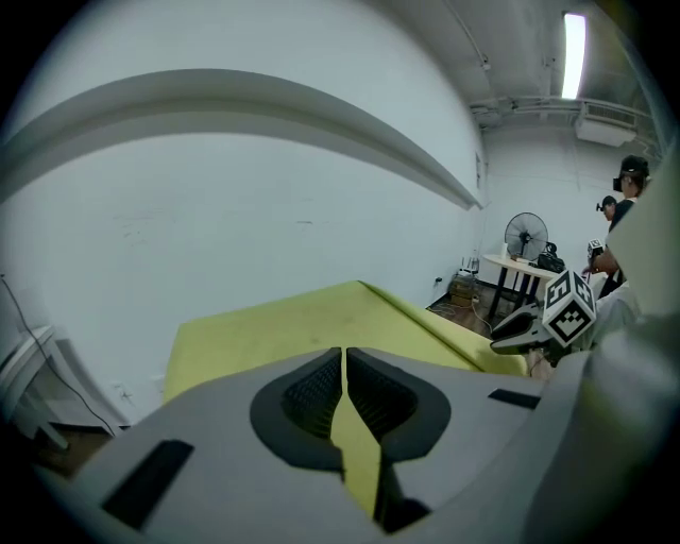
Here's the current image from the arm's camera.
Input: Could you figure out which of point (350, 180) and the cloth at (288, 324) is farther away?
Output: point (350, 180)
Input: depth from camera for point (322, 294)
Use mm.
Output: 532 millimeters
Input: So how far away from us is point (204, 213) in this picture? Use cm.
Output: 42.1 centimeters
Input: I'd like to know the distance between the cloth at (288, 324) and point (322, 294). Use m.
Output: 0.180 meters
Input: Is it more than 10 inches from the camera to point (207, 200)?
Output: yes
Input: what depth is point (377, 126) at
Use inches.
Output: 23.5 inches
